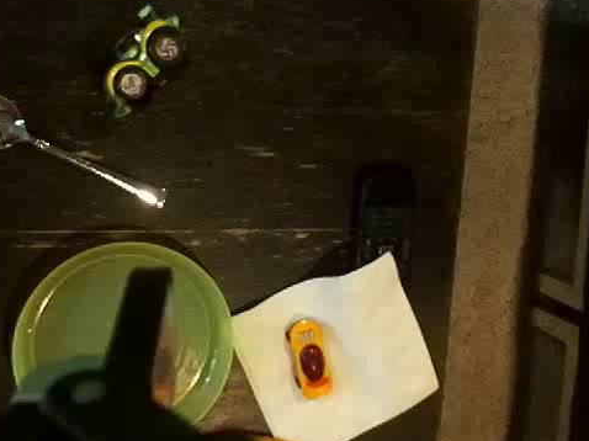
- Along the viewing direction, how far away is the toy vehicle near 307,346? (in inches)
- about 32 inches
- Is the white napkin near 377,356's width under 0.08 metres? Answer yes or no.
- no
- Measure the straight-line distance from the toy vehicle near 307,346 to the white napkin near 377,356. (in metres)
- about 0.07 metres
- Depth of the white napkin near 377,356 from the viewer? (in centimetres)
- about 82 centimetres
